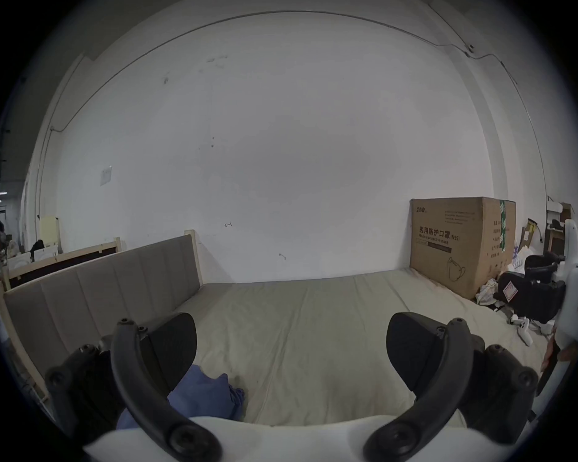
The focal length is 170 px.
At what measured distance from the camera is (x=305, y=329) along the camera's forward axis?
0.584 m

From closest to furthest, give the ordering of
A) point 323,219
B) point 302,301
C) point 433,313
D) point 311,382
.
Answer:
point 311,382, point 433,313, point 302,301, point 323,219

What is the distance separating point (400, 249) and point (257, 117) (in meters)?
1.330

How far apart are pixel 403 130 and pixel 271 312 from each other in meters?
1.423

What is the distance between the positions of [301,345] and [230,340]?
251 mm

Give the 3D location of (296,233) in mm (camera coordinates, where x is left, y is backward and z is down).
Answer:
(-48, -1064, 18)

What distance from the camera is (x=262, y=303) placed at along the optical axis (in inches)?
32.02

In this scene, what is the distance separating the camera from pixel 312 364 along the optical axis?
403mm

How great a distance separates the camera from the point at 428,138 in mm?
940

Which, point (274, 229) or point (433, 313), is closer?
point (433, 313)

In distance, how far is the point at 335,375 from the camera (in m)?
0.353

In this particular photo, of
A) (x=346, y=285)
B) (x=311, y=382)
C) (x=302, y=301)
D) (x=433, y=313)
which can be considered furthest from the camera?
(x=346, y=285)

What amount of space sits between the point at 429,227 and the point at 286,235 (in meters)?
0.907

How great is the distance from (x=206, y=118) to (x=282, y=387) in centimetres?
147.1

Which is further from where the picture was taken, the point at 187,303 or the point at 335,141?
the point at 335,141

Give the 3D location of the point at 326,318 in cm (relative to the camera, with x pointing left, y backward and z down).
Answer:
(-15.0, -64.0, 35.2)

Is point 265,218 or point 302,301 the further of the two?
point 265,218

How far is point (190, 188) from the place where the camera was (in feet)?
3.415

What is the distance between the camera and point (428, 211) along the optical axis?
86.2 centimetres

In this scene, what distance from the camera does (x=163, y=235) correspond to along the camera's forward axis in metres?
1.080

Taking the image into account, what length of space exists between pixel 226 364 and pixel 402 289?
2.897 ft

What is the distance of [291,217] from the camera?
3.453 ft

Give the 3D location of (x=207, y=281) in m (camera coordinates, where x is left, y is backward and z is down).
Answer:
(0.566, -1.104, 0.351)
